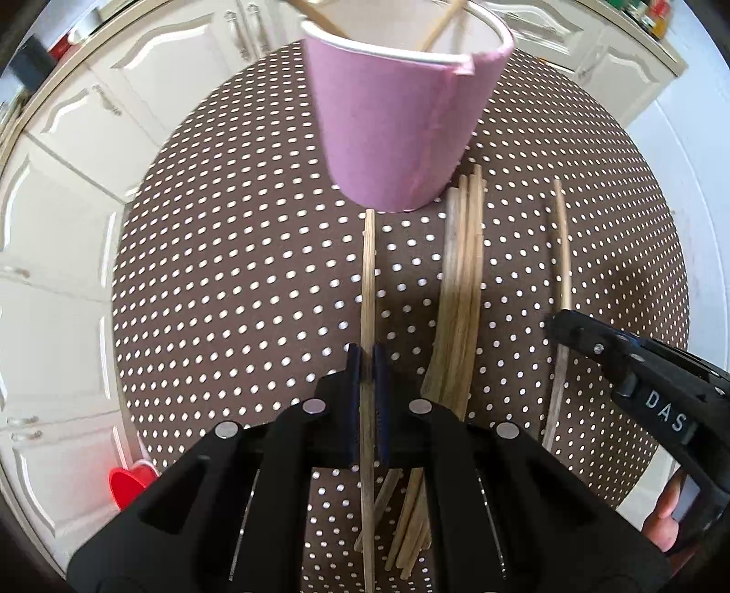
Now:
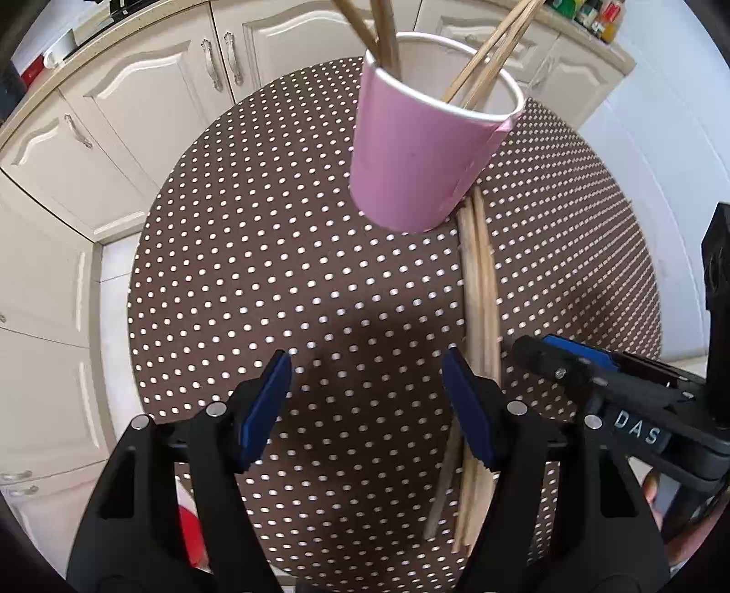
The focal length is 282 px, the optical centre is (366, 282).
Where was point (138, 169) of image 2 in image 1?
[168, 135]
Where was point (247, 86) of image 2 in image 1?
hidden
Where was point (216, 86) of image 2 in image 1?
[243, 56]
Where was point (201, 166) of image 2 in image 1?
[191, 137]
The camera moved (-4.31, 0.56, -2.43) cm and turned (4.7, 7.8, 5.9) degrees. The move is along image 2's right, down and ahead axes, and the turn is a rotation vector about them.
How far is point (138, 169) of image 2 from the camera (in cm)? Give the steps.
Match in image 1: (168, 135)
Lens distortion: too large to triangulate
Depth by eye ≈ 55.8 cm
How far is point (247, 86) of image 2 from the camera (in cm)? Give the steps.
Match in image 1: hidden, so can't triangulate
Depth by eye ≈ 46.9 cm
